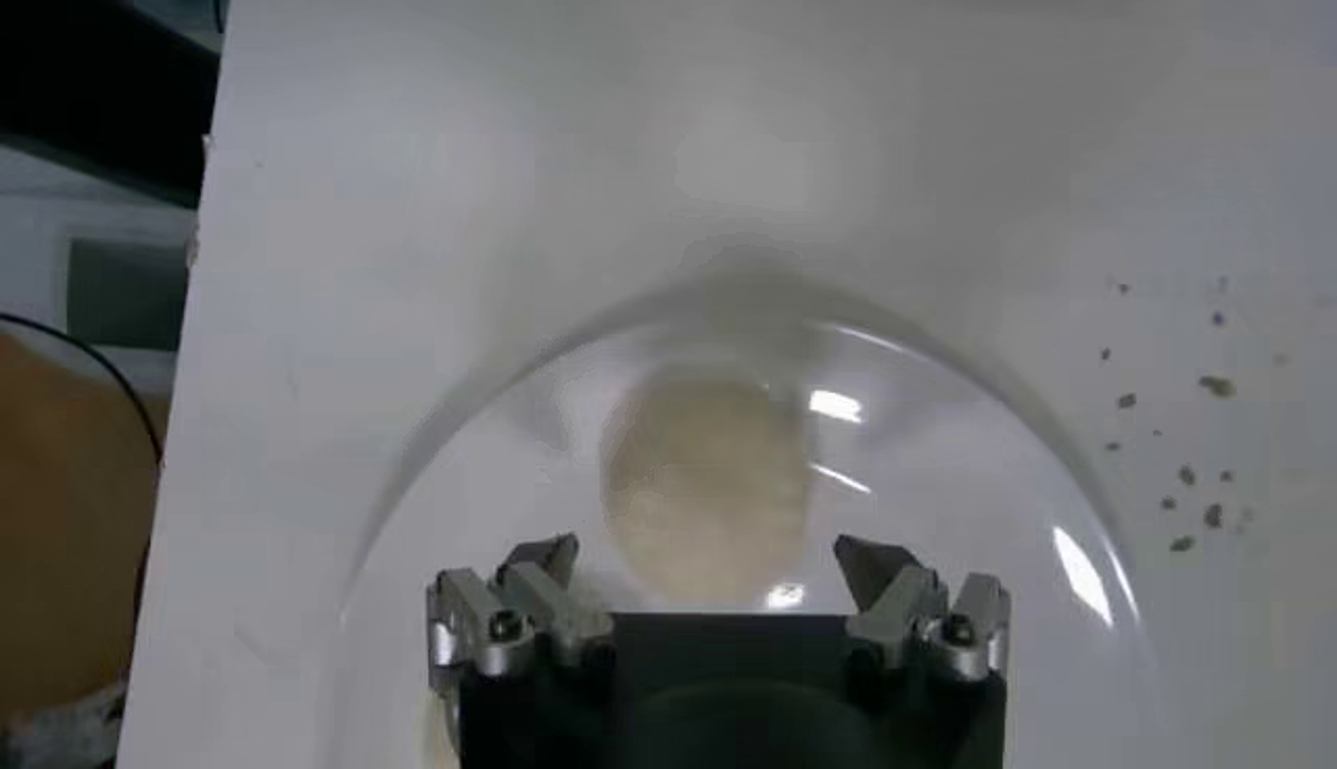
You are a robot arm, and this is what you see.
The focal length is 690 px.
- What would you say the width of the baozi is? No need to be exact.
- 3 in
